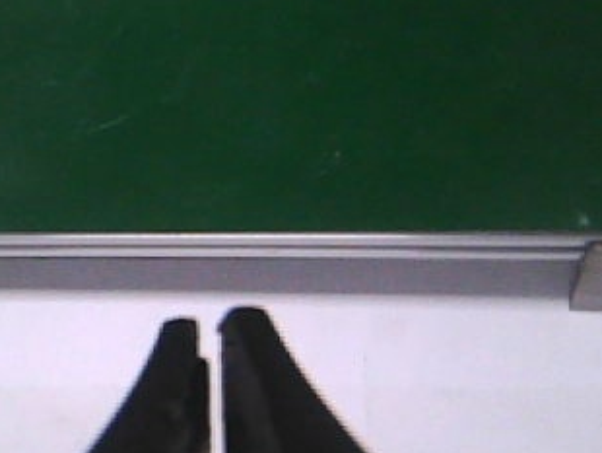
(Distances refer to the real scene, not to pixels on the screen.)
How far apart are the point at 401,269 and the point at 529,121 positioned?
2.97 inches

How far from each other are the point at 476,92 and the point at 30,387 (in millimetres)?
183

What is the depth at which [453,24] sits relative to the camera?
0.270 metres

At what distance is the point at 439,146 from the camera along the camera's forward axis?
0.260 m

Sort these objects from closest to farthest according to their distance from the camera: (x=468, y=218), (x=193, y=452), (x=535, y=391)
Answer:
(x=193, y=452) → (x=468, y=218) → (x=535, y=391)

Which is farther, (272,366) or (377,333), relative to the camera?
(377,333)

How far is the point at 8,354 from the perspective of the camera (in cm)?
33.7

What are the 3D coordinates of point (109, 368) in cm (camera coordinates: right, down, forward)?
(-6.6, 4.9, 32.9)

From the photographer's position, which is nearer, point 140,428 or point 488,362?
point 140,428

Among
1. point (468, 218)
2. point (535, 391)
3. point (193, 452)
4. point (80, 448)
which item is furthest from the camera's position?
point (80, 448)

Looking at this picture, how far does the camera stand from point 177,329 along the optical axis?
108 millimetres

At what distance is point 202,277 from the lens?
0.330m

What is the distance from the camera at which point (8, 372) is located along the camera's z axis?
335 millimetres

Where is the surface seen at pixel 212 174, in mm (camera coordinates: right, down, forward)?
(-25, -15, 267)

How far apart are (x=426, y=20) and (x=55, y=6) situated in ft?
0.380

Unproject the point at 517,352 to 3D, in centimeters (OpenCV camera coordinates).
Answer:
(6.5, 3.8, 30.3)

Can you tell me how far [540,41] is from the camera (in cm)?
26.5

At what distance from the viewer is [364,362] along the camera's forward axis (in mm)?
309

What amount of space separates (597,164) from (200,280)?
0.458ft

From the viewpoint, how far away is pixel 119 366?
0.329 metres

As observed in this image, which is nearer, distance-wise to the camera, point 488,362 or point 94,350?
point 488,362

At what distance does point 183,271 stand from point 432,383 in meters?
0.092
